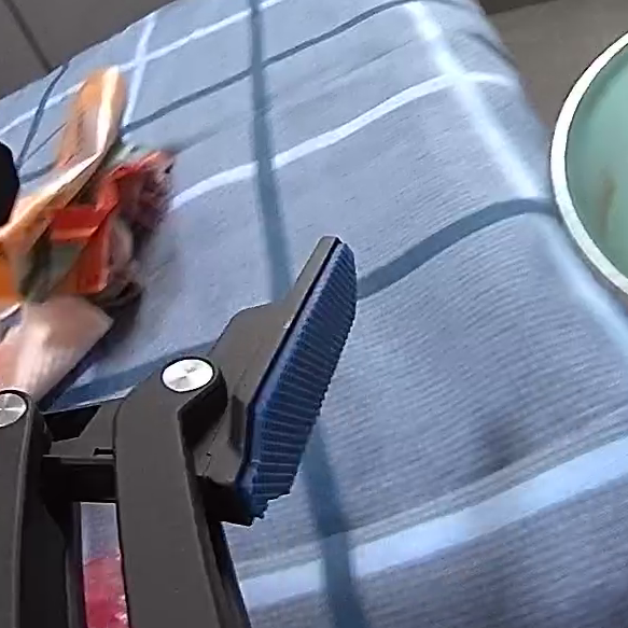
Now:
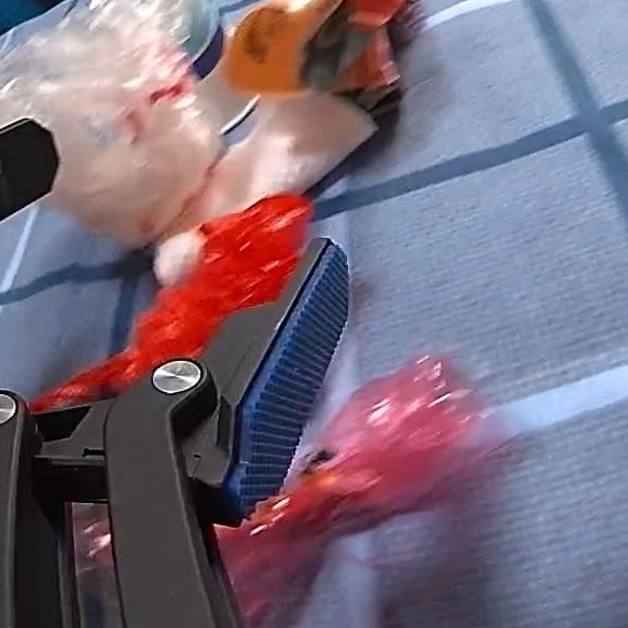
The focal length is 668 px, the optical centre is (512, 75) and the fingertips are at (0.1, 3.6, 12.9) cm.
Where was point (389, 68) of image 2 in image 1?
[107, 271]
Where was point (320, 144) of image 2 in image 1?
[66, 338]
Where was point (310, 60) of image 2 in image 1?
[33, 272]
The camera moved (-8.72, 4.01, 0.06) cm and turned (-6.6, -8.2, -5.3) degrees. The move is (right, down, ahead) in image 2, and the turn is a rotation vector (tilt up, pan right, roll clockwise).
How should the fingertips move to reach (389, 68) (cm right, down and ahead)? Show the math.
In image 1: (107, 271)
Lens distortion: too large to triangulate
Depth ≈ 25.4 cm
Right of the camera = (x - centre x) * depth / focal length = (389 - 512) * 25.4 / 668 = -4.7 cm
Down from the camera = (y - centre y) * depth / focal length = (68 - 75) * 25.4 / 668 = -0.3 cm
Offset = (right, down, depth) - fingertips = (-4.7, -0.3, 25.4) - (0.1, 3.6, 12.9) = (-4.8, -3.9, 12.5) cm
Between the fingers? no
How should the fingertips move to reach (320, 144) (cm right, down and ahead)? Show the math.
In image 1: (66, 338)
Lens distortion: too large to triangulate
Depth ≈ 25.4 cm
Right of the camera ≈ -7.5 cm
Down from the camera ≈ 2.7 cm
Offset = (right, down, depth) - fingertips = (-7.5, 2.7, 25.4) - (0.1, 3.6, 12.9) = (-7.6, -0.9, 12.5) cm
Between the fingers? no
